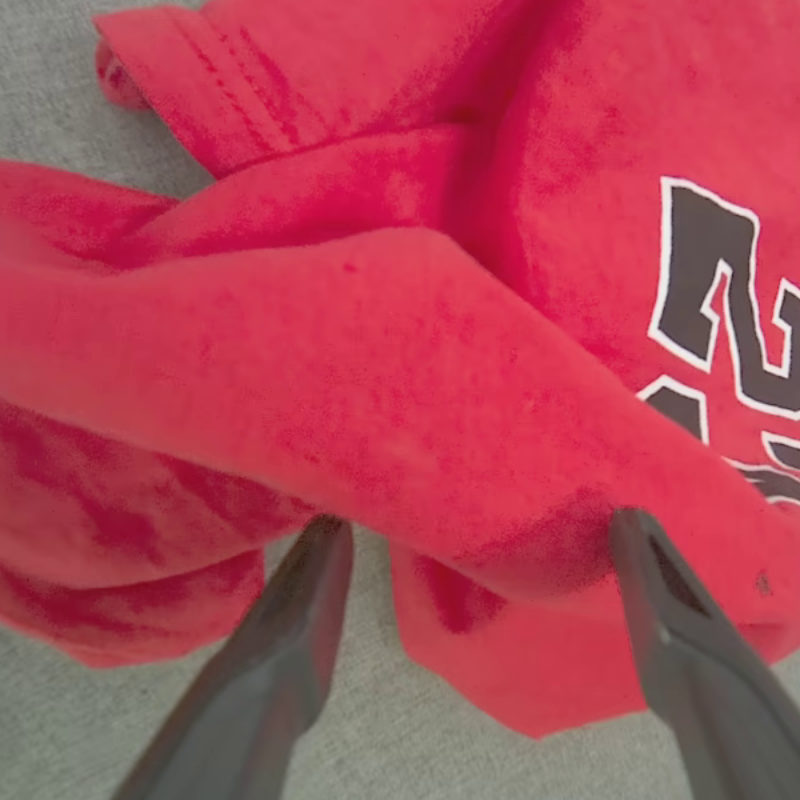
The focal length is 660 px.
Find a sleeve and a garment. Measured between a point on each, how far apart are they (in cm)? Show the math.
Sleeve: at (351, 47), depth ≈ 12.5 cm
Garment: at (599, 203), depth ≈ 14.7 cm
Gap in the image plane ≈ 5.6 cm
Depth gap = 14.7 − 12.5 = 2.2 cm
Distance = √(gap in the image plane² + depth gap²) = √(5.6² + 2.2²) = 6.0 cm
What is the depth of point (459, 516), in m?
0.10
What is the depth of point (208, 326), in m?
0.08
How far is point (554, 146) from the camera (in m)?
0.14
